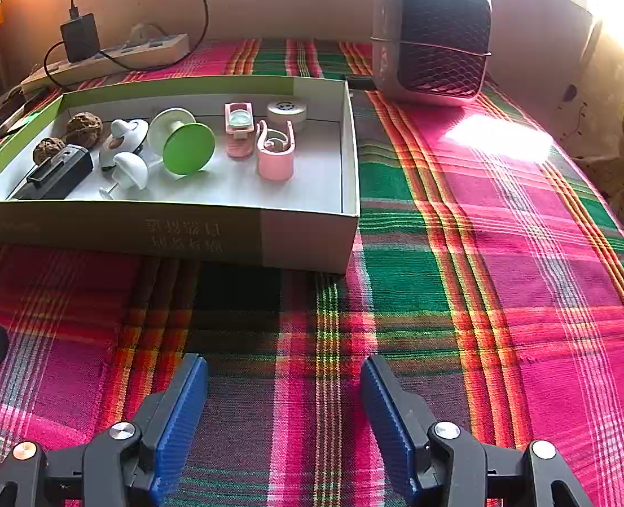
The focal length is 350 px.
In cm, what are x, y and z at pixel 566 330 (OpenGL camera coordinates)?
(13.5, -3.7, -14.3)

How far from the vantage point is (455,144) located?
0.255 metres

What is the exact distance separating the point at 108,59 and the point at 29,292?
0.363 metres

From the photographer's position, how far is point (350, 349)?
0.430ft

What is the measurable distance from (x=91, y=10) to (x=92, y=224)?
519mm

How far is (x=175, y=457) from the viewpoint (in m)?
0.071

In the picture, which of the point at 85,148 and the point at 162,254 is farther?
the point at 85,148

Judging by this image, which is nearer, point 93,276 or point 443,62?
point 93,276

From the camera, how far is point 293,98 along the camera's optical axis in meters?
0.236

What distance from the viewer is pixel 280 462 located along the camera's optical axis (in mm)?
101

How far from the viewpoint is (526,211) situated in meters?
0.206

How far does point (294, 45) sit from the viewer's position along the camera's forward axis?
428mm

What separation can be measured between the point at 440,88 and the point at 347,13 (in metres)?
0.264

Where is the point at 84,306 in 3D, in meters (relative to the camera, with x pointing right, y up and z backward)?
(-0.103, -0.023, -0.132)

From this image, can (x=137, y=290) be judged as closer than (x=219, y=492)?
No

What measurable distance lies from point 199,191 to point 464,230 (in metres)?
0.151

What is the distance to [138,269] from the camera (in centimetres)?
14.9

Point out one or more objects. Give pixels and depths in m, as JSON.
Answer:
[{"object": "dark clip", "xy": [55, 175], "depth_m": 0.168}, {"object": "small heater", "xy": [433, 36], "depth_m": 0.244}, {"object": "green disc", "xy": [189, 149], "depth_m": 0.185}, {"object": "plaid-covered bench", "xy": [481, 293], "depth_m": 0.155}]
